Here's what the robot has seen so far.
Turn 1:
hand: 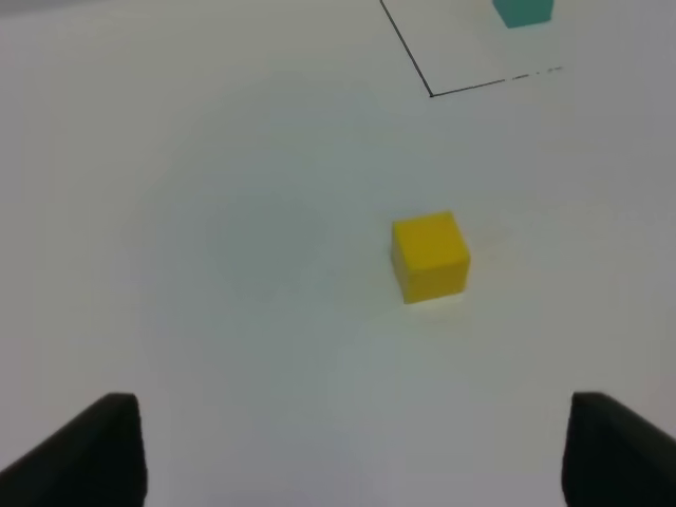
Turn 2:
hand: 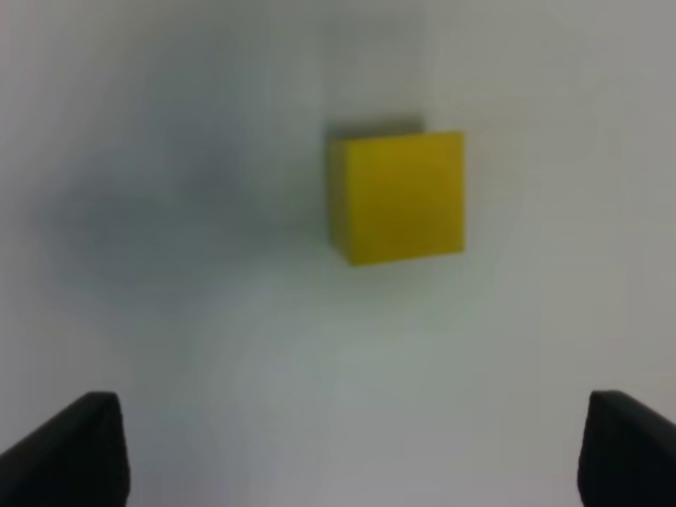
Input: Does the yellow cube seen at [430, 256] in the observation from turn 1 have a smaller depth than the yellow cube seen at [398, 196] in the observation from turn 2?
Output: nope
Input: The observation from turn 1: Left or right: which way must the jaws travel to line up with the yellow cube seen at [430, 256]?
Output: right
